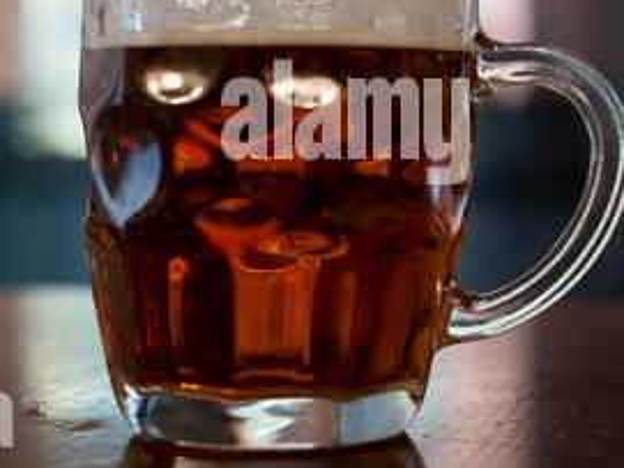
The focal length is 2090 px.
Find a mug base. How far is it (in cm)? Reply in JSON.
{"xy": [265, 420], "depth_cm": 48.7}
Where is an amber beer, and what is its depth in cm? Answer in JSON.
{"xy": [261, 229], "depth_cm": 49.7}
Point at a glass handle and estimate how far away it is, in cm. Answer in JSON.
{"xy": [592, 197], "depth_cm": 52.5}
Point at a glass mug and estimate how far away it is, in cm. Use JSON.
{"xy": [302, 169], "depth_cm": 49.5}
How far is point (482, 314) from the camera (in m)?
0.530
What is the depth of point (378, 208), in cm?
50.7
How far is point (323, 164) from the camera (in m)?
0.497
